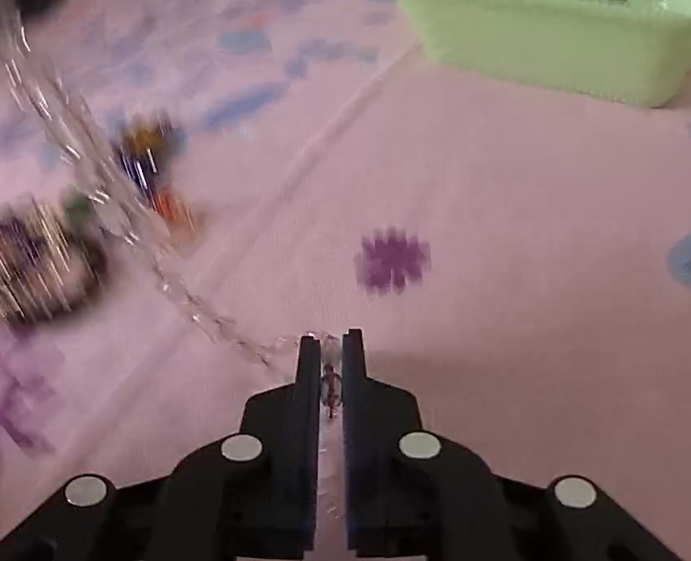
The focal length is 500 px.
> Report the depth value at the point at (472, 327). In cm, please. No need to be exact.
approx. 15 centimeters
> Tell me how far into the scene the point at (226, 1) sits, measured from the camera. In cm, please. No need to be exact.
approx. 39 centimeters
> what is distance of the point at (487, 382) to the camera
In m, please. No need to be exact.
approx. 0.13 meters
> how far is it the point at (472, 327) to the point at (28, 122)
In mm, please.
approx. 360 millimeters
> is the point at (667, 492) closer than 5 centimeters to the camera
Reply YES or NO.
NO
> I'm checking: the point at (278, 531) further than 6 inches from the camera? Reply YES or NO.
NO
